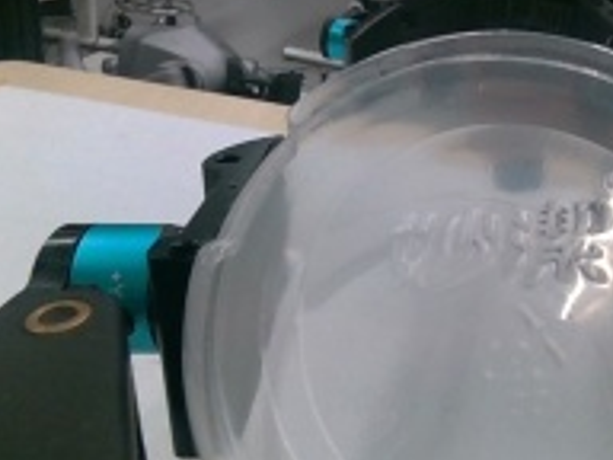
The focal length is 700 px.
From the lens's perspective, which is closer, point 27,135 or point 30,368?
point 30,368

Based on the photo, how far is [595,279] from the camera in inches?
2.90

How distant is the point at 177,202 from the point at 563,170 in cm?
40.4

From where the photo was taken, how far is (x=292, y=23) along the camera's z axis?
3.332 metres

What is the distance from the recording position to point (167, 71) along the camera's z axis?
2006mm

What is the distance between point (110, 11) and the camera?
120.90 inches

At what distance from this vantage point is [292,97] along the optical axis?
6.648ft

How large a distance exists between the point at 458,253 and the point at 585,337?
1.7cm

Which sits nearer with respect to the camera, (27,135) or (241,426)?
(241,426)

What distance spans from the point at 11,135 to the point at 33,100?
75 mm

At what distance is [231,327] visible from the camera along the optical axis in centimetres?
7.9

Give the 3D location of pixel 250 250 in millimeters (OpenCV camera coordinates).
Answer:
(-6, 2, 79)

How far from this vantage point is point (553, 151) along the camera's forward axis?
0.246 ft

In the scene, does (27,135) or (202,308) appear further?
(27,135)

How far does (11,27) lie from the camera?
1.344 metres

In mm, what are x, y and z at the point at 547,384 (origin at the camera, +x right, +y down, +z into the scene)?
(26, 17, 73)

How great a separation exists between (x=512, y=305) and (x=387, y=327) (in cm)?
1.4

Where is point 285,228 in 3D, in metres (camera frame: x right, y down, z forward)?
(-0.002, 0.000, 0.080)

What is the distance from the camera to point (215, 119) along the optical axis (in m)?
0.622

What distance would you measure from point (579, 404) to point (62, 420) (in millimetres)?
51

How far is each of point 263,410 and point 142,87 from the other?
25.48 inches
